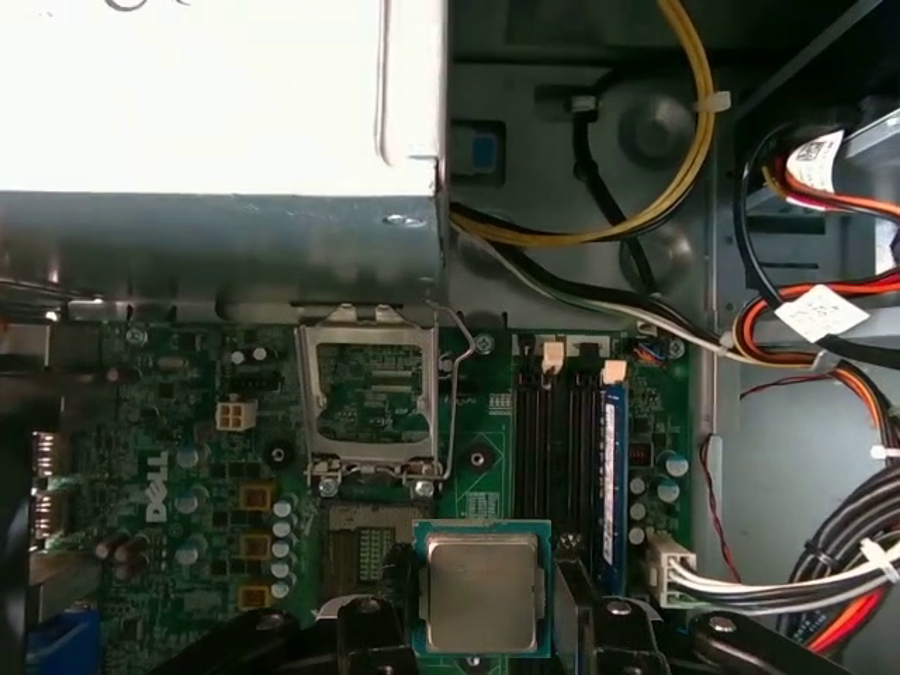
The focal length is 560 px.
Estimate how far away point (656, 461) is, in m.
0.21
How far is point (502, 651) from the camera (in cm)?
14.9
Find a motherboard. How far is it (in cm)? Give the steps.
Position in the image: (189, 488)
Edge pixels: (49, 499), (688, 499)
Size in pixels = 688 - 49 = 639 px
Real size ≈ 23.9 cm
Depth = focal length * real size / size in pixels = 560 * 23.9 / 639 = 20.9 cm
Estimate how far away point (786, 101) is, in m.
0.18
